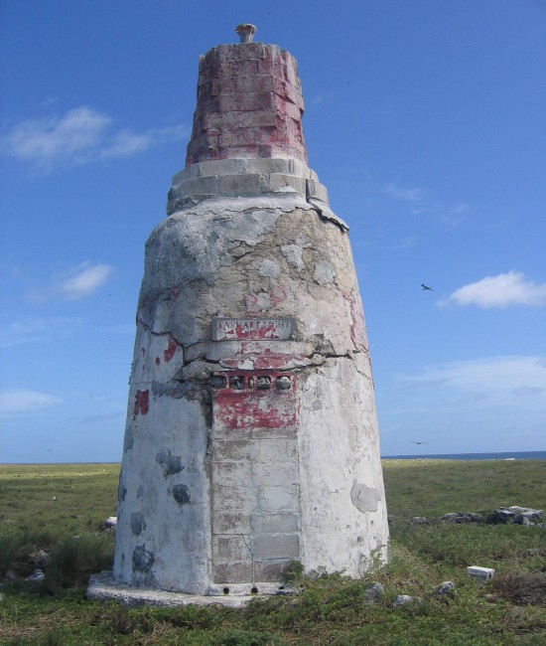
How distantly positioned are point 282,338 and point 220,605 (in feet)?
7.37

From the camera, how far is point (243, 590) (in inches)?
226

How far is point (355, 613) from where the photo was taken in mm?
5414

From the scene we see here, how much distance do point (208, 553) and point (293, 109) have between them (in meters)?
4.43

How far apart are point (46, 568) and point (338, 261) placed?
185 inches

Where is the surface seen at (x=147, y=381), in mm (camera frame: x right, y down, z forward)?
(-1165, 539, 6680)

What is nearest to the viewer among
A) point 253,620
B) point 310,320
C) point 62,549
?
point 253,620

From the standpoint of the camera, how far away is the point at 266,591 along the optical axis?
5.73 meters

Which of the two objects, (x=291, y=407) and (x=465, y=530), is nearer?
(x=291, y=407)

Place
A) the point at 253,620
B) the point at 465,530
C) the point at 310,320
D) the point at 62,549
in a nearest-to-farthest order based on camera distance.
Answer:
the point at 253,620 < the point at 310,320 < the point at 62,549 < the point at 465,530

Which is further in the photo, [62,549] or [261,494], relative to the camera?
[62,549]

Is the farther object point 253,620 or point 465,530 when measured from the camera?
point 465,530

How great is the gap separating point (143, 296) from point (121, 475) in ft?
5.67

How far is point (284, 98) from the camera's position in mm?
7309

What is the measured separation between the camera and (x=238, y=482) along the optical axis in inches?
236

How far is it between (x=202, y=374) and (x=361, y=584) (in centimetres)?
217

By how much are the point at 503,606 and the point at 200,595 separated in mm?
2472

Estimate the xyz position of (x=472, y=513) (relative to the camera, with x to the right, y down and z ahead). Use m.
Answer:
(3.42, 3.27, 12.38)

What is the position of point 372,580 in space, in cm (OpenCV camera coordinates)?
(83, 215, 602)

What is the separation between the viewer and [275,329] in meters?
6.36

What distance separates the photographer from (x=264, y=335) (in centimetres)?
634

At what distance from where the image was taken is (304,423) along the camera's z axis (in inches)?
245

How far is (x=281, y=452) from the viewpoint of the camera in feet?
20.0
